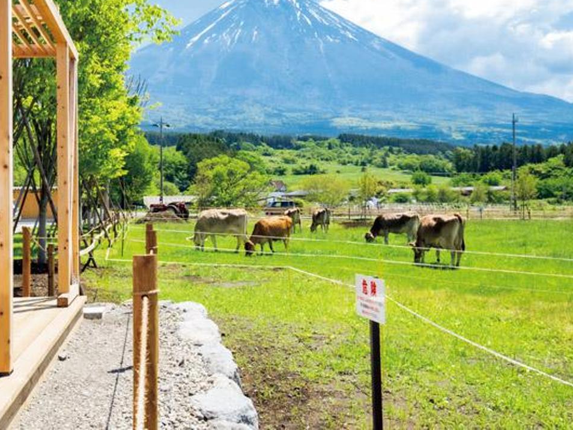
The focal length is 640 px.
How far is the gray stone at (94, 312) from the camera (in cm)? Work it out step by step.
Endpoints: (83, 313), (105, 312)
Actual span ≈ 30.5 cm
Apparent span = √((105 - 83)² + (313 - 312)²) = 22 px
Distance from the camera = focal length · actual span / apparent span = 640 · 30.5 / 22 = 887.3 cm
